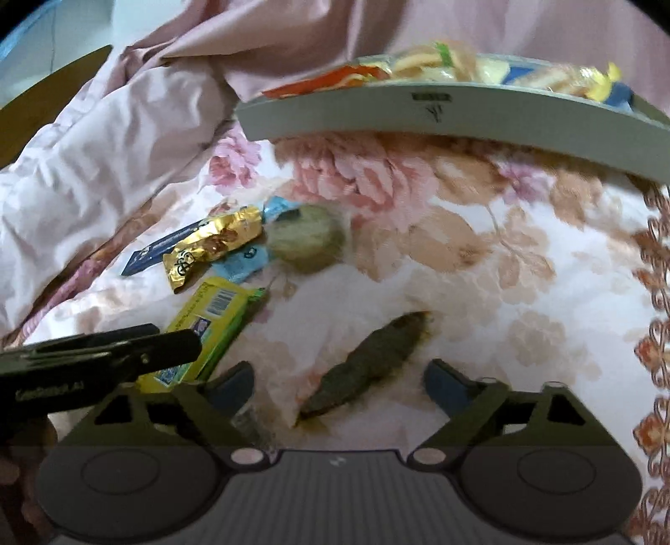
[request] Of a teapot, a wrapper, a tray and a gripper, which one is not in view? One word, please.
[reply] Teapot
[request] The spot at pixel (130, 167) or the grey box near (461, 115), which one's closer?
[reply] the grey box near (461, 115)
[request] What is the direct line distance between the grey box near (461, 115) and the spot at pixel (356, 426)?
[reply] 7.0 in
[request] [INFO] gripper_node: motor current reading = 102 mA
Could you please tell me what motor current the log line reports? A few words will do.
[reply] 102 mA
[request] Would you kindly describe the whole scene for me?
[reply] A dark gripper reaches over a white cloth printed with pink and tan flowers. On the cloth are several colourful wrapped items, including a gold one and a yellow-green one, along with a dark, elongated, leaf-like object. Behind them is a grey tray holding more wrapped items, with pink fabric draped at the back.
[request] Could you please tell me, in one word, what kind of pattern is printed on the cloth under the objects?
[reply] Floral
